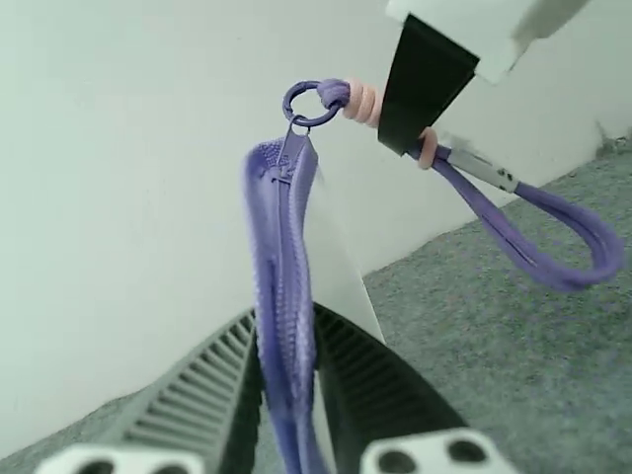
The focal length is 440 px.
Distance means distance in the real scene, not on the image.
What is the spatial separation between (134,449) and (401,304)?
1.290 feet

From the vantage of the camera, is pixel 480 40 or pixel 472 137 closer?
pixel 480 40

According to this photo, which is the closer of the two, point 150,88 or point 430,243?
point 150,88

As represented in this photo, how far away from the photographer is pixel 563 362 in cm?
31.2

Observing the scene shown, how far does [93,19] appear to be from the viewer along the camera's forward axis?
0.378 meters

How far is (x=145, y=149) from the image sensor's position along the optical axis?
418mm

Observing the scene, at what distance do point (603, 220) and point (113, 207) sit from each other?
49.0 centimetres

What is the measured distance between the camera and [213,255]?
0.463 metres

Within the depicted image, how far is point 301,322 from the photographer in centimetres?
11.7

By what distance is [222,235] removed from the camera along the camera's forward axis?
462 mm

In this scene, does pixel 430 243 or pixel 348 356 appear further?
pixel 430 243

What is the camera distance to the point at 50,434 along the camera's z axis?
17.38 inches

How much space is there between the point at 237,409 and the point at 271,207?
6.0 cm

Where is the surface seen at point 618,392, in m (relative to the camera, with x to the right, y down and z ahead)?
(0.188, 0.096, 0.275)

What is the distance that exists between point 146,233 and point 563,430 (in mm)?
374

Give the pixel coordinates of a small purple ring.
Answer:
(314, 102)

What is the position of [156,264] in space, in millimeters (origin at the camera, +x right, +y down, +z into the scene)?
(-157, 27, 445)

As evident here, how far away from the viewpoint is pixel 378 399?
0.090 meters
